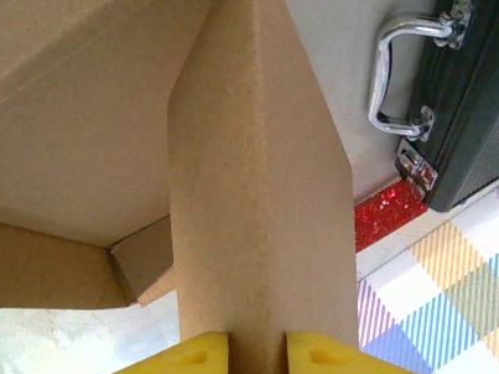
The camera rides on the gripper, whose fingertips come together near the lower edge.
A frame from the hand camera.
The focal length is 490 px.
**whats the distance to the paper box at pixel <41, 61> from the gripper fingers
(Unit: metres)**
0.068 m.

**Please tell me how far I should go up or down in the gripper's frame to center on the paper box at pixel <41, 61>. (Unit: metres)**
0.052 m up.

